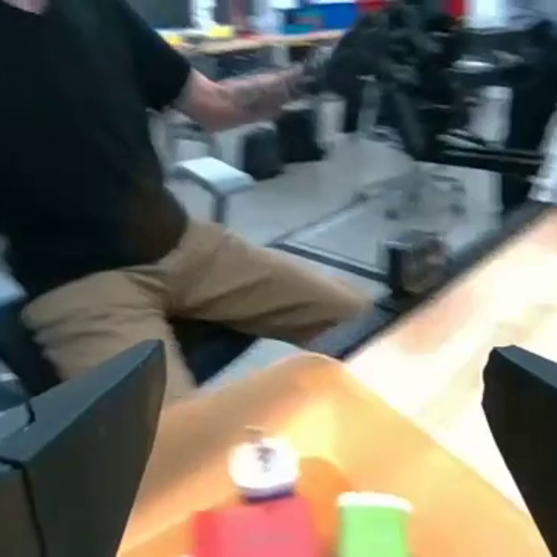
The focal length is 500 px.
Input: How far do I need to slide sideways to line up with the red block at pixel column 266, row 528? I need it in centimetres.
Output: 1.6 cm to the left.
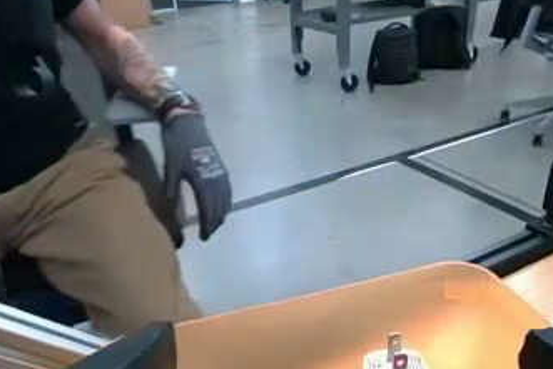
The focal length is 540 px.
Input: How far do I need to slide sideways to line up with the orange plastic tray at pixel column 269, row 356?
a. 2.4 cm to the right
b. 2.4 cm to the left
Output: b.
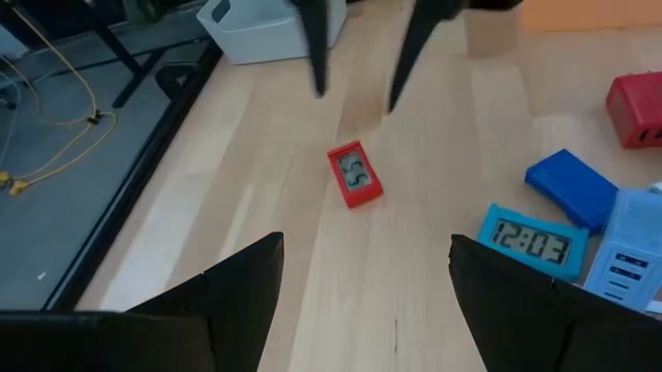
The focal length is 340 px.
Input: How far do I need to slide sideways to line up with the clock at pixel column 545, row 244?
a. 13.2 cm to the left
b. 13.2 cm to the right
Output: b.
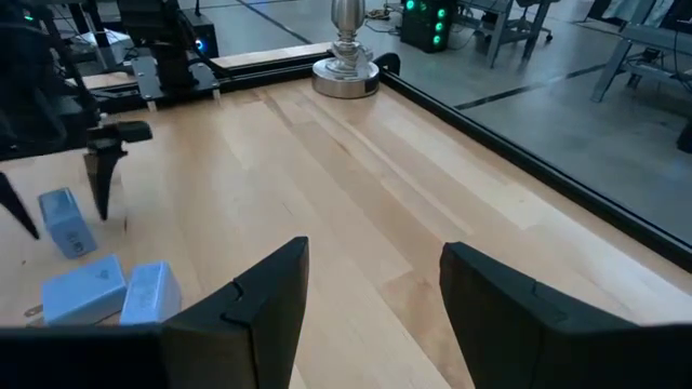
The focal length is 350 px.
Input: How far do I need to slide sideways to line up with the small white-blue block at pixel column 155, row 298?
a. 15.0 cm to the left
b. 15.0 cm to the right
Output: a.
